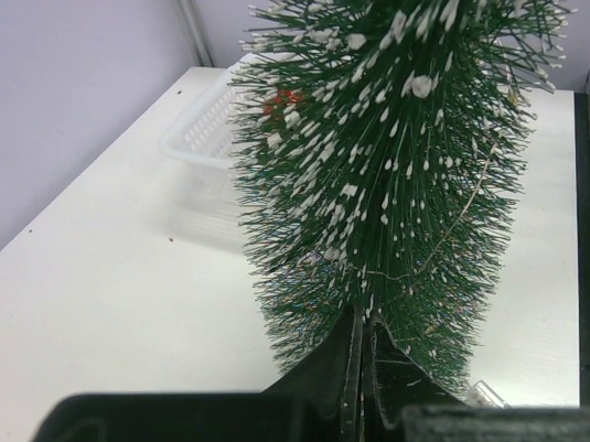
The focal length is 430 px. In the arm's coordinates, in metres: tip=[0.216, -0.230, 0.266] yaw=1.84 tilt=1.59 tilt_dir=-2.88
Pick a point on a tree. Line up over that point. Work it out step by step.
Tree: pixel (383, 115)
Spot straight below the gripper: (361, 320)
Offset right in the picture ≈ 0.014 m
Offset up in the picture ≈ 0.013 m
Picture right, in the arm's axes = (cos(yaw), sin(yaw)) = (cos(1.84), sin(1.84)) = (-0.266, 0.964)
Picture up, in the arm's axes = (-sin(yaw), cos(yaw)) = (-0.964, -0.266)
Move = offset right · picture right + offset up · picture up = 0.014 · (-0.266, 0.964) + 0.013 · (-0.964, -0.266) = (-0.016, 0.010) m
Goal = tip + move = (0.216, -0.230) + (-0.016, 0.010) = (0.200, -0.220) m
Length of the move = √((-0.016)² + 0.010²) = 0.019 m
Lined up before the move (within 0.02 m)? 0.019 < 0.02, so yes
